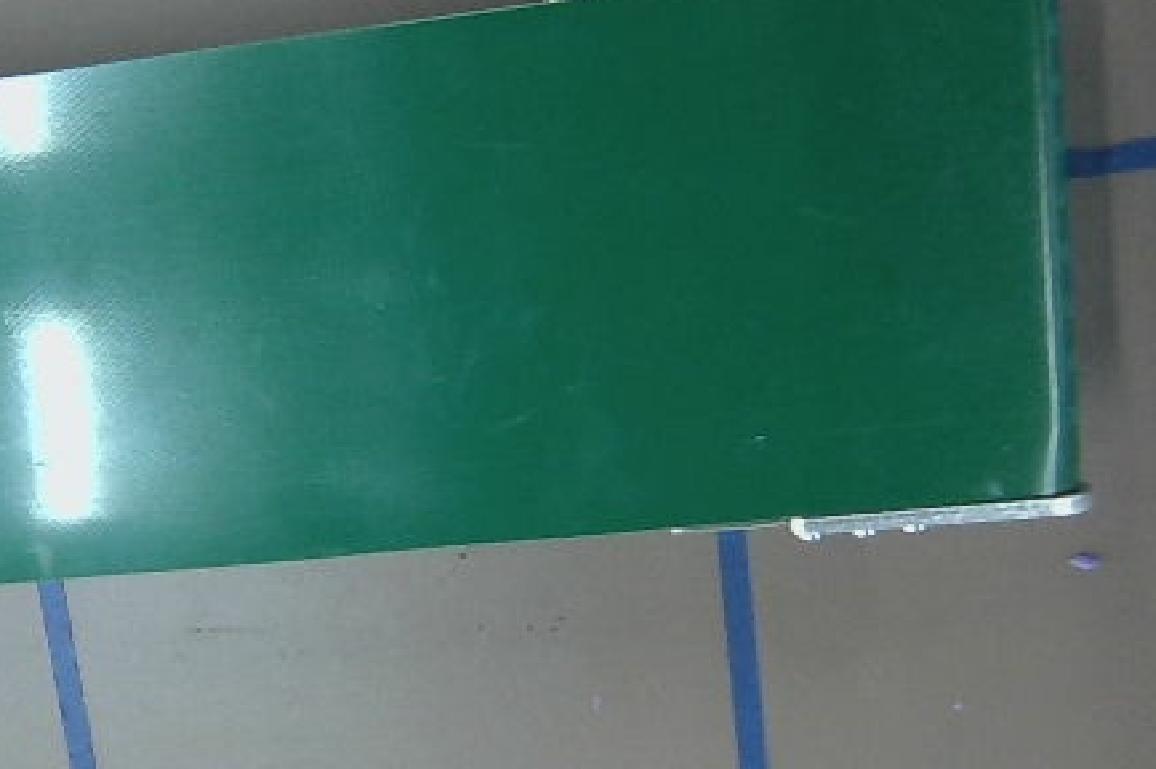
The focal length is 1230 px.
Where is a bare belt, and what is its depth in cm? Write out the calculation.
Position in the image: (358, 309)
Endpoints: (288, 40), (328, 555)
Size in the image = √((328 - 288)² + (555 - 40)²) = 517 px
Actual size ≈ 14.6 cm
Distance = focal length × actual size / size in the image = 1230 × 14.6 / 517 = 34.7 cm
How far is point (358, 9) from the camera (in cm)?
40.2
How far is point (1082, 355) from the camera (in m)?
0.394
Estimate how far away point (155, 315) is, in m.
0.354
